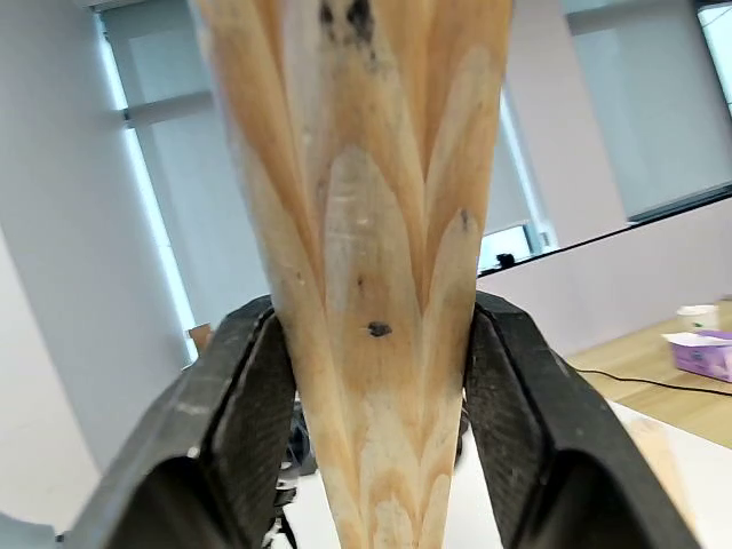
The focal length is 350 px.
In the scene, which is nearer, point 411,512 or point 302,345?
point 302,345

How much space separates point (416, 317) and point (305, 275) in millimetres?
23

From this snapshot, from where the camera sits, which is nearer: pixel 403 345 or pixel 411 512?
pixel 403 345

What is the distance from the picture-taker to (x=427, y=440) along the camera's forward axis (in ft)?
0.28

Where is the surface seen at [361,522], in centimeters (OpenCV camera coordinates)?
(-0.3, 6.8, 10.0)

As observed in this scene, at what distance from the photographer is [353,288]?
6.5cm

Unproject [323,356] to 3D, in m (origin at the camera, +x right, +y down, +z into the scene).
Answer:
(-0.011, 0.015, 0.074)

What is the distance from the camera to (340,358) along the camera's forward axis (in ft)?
0.24

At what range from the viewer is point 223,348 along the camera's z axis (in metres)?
0.07

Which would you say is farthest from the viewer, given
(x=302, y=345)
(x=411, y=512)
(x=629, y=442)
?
(x=411, y=512)

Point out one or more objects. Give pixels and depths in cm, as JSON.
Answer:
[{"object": "leg", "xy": [366, 172], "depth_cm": 5.8}]

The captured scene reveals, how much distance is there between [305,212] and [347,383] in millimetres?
39

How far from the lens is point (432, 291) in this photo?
6.7cm

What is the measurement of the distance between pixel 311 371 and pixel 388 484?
4.0 cm

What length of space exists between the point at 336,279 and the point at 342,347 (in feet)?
0.05

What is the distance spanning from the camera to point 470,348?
3.10 inches

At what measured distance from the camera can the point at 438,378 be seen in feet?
0.26

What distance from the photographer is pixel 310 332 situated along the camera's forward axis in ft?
0.24
